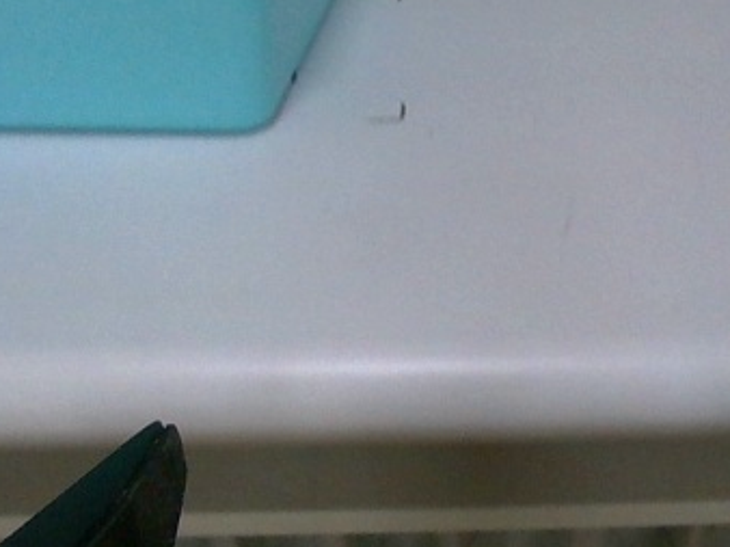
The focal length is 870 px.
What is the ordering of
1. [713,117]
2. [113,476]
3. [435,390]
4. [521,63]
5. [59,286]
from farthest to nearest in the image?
[521,63] > [713,117] > [59,286] > [435,390] > [113,476]

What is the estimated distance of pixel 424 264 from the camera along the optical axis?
0.26 meters

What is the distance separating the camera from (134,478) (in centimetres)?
9.0

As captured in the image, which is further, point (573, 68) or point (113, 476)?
point (573, 68)

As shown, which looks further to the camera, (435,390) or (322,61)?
(322,61)

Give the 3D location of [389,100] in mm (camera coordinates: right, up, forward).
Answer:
(11, 71, 354)

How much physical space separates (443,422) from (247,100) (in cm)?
15.4

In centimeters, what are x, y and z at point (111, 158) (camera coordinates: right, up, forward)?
(-8.8, 4.0, 31.0)

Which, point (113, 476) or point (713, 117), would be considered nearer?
point (113, 476)

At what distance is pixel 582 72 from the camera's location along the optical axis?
381mm

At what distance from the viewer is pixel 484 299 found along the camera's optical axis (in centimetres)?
24.0

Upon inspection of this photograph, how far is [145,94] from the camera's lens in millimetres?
315

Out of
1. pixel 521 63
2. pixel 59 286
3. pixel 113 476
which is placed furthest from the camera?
pixel 521 63

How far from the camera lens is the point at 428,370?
0.712ft

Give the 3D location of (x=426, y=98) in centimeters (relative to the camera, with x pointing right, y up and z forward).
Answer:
(2.6, 7.2, 35.4)

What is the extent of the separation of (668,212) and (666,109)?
0.09m

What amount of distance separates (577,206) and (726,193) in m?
0.05

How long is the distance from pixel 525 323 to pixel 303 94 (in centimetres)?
16.7

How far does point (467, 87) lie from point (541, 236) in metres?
0.12

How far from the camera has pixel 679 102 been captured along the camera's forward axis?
1.155ft

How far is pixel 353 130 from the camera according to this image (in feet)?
1.07

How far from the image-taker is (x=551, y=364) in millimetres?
217
